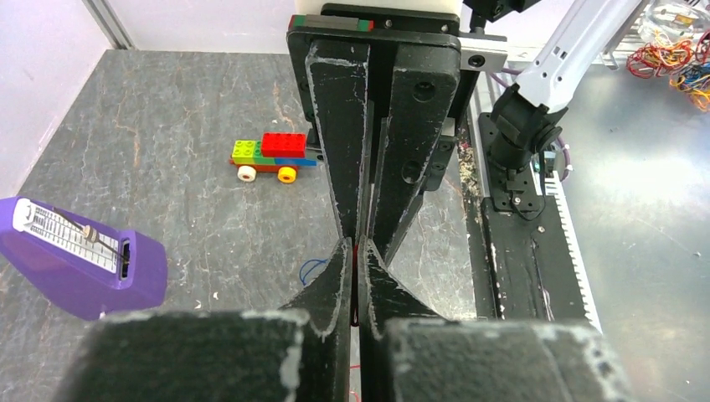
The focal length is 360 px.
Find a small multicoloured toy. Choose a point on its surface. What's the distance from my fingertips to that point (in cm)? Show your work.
Where the fingertips would meet: pixel (355, 248), depth ≈ 14.9 cm
Small multicoloured toy: pixel (275, 155), depth ≈ 54.1 cm
Forward = object depth - fingertip depth = 54.1 - 14.9 = 39.2 cm
Right of the fingertips ≈ -12.6 cm
Down from the fingertips ≈ -8.8 cm
Total distance = √(forward² + right² + down²) = √(39.2² + (-12.6)² + (-8.8)²) = 42.1 cm
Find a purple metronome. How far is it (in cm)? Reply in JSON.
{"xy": [95, 265], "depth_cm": 40.0}
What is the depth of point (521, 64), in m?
0.732
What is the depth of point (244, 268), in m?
0.508
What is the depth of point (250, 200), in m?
0.563
